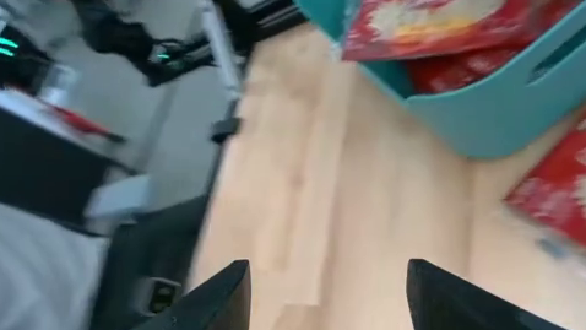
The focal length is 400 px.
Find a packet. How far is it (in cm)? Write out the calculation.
Position in the image: (417, 20)
Edges: (349, 23), (536, 15)
Size in the image = √((536 - 349)² + (23 - 15)²) = 187 px
Actual size ≈ 16.0 cm
Distance = focal length × actual size / size in the image = 400 × 16.0 / 187 = 34.2 cm
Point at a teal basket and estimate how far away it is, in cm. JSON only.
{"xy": [493, 115], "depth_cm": 26.5}
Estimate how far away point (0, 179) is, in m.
2.044
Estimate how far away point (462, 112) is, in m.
0.264
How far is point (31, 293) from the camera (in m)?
0.803
